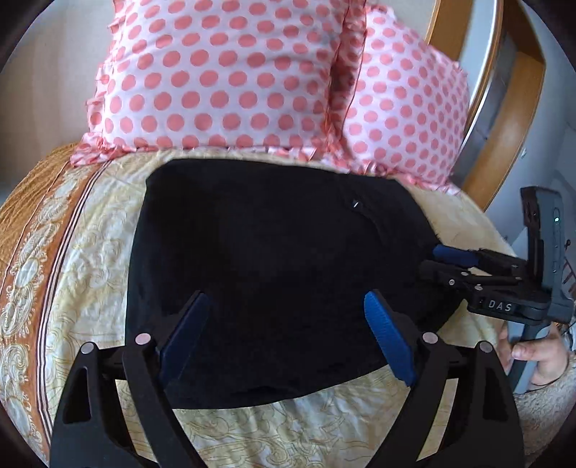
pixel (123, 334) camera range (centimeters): 11.2
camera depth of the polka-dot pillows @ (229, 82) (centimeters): 26.6
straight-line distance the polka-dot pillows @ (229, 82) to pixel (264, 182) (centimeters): 19.4
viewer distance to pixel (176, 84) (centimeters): 23.9
